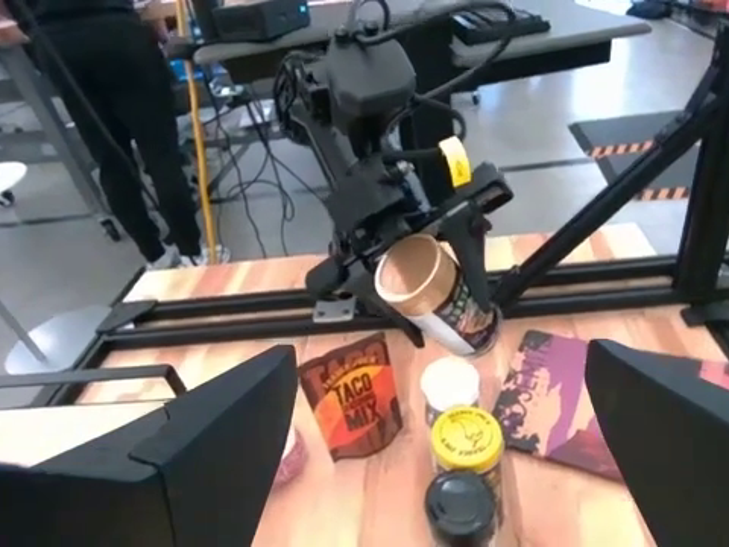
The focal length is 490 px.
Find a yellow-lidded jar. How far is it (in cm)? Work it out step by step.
Position in the image: (467, 430)
Endpoints: (436, 464), (498, 464)
Size in pixels = 498 - 436 = 62 px
Physical size ≈ 4.2 cm
Distance = focal length * physical size / size in pixels = 490 * 4.2 / 62 = 33.2 cm
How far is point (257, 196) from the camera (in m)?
2.685
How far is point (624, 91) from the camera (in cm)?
326.1
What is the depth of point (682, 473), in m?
0.077
